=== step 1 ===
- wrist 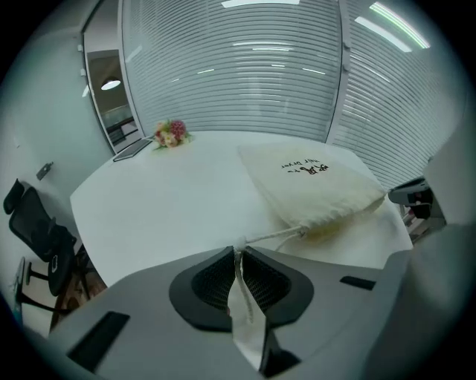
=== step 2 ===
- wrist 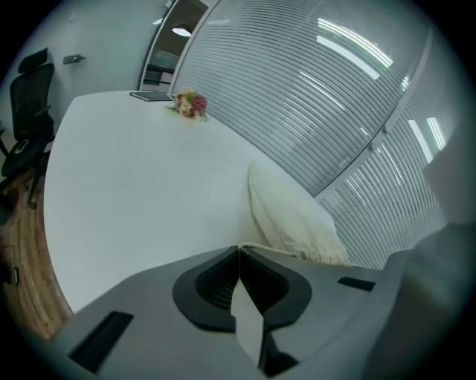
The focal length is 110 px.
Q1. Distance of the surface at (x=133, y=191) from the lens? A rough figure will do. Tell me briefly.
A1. Roughly 12 cm.

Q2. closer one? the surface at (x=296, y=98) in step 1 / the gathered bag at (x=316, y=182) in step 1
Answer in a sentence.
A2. That would be the gathered bag at (x=316, y=182) in step 1.

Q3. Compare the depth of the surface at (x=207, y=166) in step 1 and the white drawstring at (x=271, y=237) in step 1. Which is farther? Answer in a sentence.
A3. The surface at (x=207, y=166) in step 1 is farther.

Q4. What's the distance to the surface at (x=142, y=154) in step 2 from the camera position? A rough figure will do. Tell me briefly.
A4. Roughly 16 cm from the viewpoint.

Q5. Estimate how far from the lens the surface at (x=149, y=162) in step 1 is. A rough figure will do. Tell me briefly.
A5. Roughly 32 cm.

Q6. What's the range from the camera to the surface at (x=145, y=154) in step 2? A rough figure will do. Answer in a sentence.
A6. The camera is 17 cm from the surface at (x=145, y=154) in step 2.

